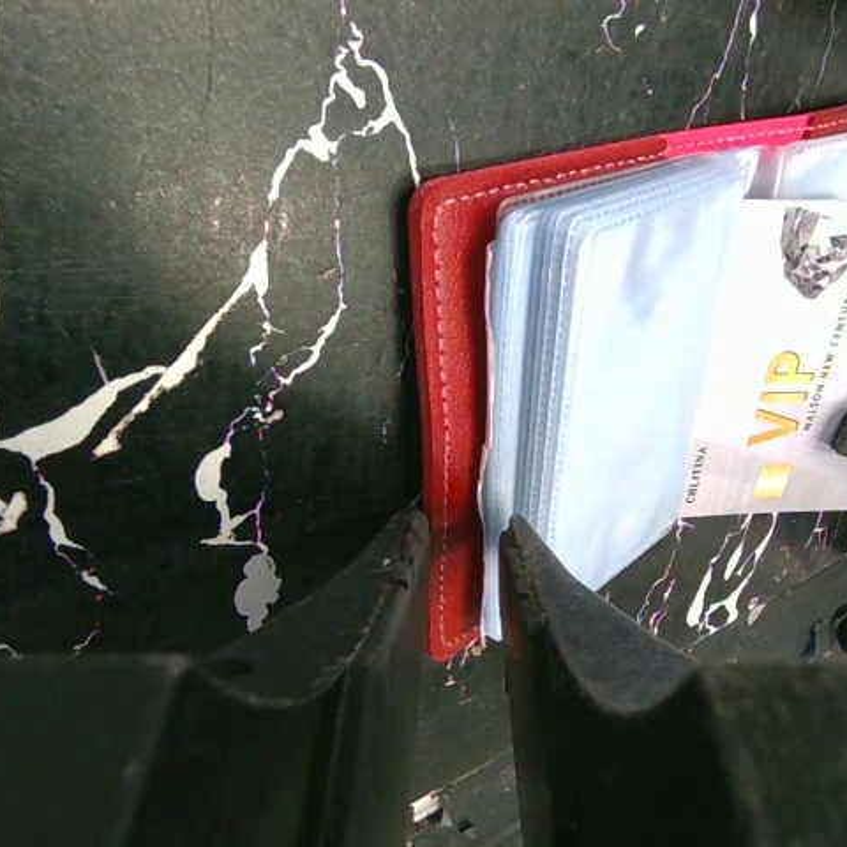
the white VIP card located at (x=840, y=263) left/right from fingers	Right: 8 centimeters.
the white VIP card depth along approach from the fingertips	5 centimeters.
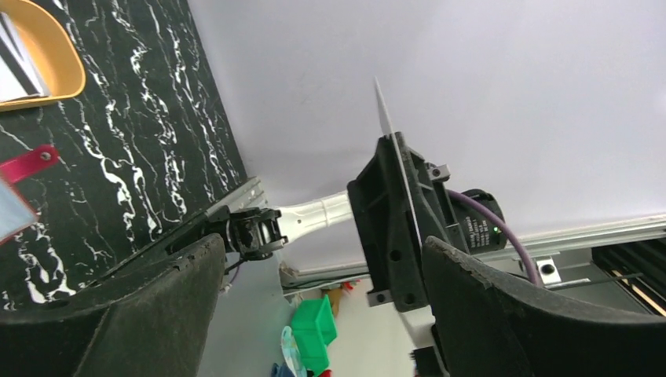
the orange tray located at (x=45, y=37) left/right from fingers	Left: 31 centimeters.
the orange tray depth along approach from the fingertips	29 centimeters.
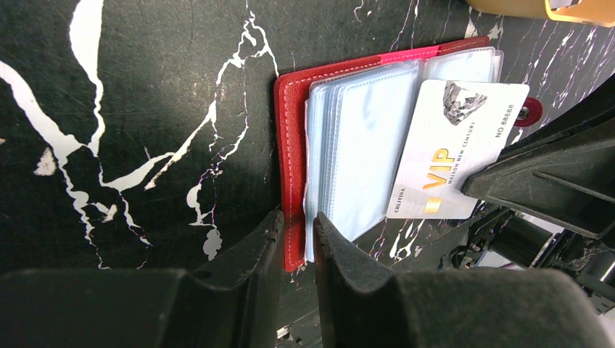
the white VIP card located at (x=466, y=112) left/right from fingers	Right: 9 centimeters.
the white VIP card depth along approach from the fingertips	4 centimeters.
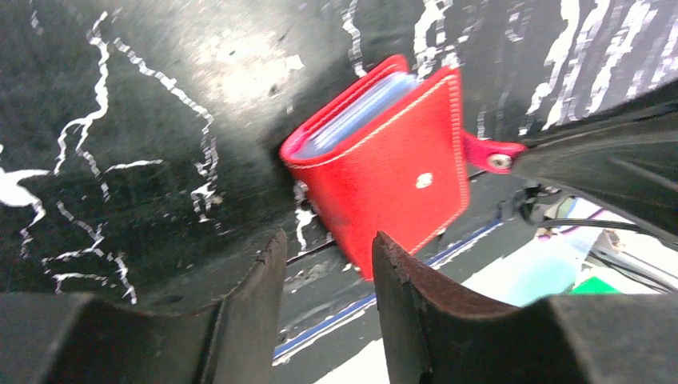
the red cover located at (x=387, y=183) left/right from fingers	Right: 3 centimeters.
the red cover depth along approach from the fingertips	2 centimeters.
